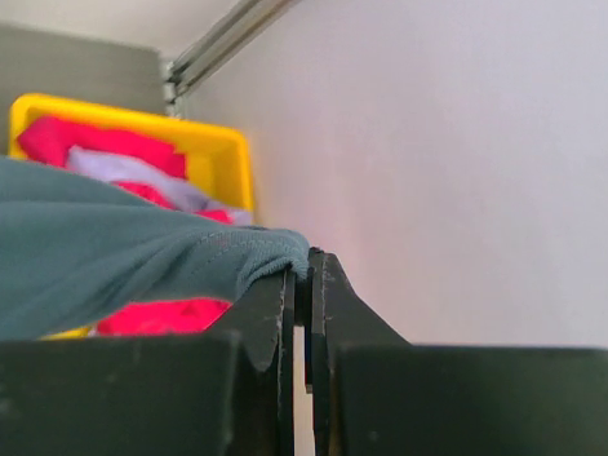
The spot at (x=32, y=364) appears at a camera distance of 34 mm.
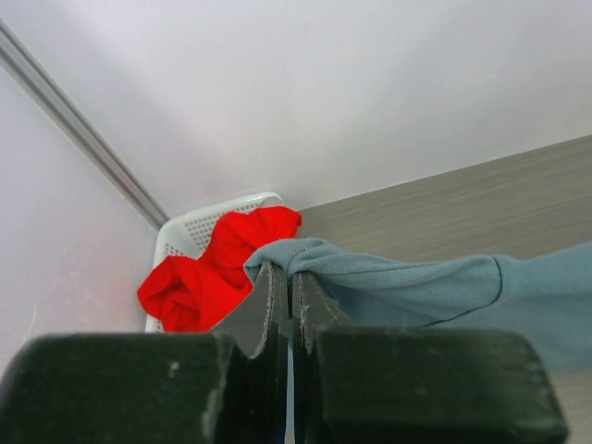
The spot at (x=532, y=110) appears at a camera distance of 679 mm.
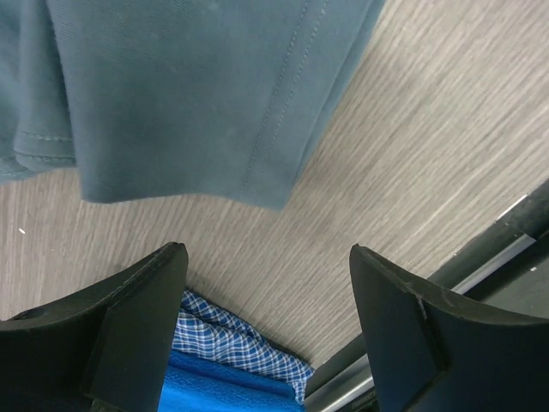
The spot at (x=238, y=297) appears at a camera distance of 213 mm.
